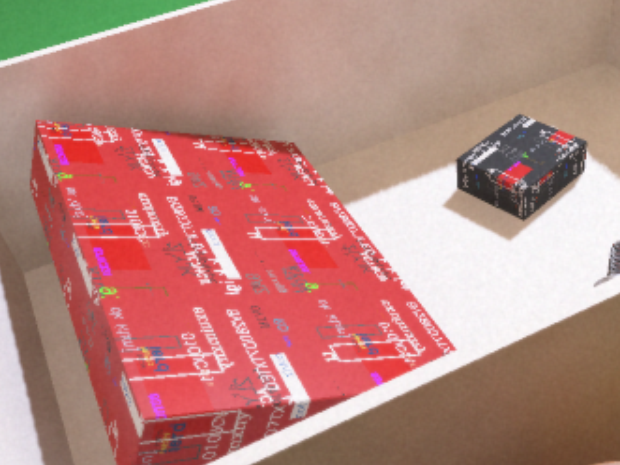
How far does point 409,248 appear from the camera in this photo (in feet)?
2.060

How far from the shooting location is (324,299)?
489 mm

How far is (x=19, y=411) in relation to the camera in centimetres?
43.2

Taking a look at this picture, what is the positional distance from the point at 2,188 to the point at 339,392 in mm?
345

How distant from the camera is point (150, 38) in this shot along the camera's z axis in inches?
24.05

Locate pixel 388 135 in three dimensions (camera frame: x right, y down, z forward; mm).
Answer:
(74, -88, 744)

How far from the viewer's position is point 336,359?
440mm

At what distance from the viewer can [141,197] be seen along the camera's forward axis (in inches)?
21.06

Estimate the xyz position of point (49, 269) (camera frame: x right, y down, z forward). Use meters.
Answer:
(-0.210, 0.031, 0.677)

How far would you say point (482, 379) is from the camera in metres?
0.329

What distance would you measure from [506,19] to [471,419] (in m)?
0.480

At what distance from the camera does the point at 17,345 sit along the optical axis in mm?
511

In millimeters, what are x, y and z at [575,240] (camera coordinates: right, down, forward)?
(207, 6, 605)

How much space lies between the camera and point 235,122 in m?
0.675
